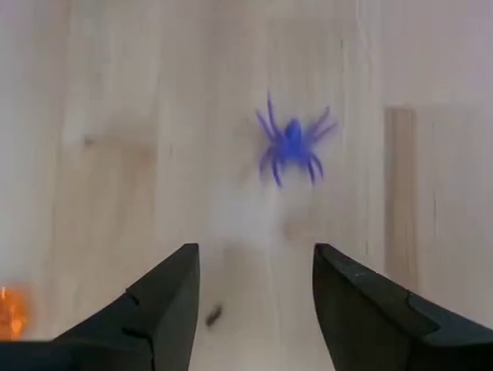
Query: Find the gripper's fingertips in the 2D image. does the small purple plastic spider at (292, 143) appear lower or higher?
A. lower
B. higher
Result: B. higher
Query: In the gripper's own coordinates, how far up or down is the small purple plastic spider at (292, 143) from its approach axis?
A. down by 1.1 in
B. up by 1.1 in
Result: B. up by 1.1 in
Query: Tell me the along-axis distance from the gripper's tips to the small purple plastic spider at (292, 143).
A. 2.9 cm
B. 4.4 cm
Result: B. 4.4 cm
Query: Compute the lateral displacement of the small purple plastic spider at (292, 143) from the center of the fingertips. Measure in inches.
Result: Right by 0.6 in.
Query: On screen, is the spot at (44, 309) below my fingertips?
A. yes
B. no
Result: A. yes
